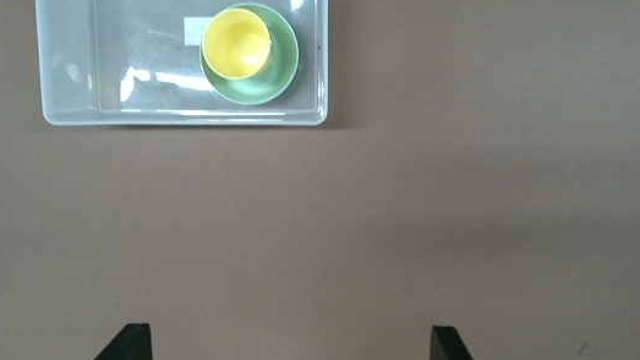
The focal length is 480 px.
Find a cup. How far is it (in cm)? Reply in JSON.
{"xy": [236, 38], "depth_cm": 54.5}
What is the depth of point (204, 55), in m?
0.53
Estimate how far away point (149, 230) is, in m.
0.64
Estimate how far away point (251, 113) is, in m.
0.62
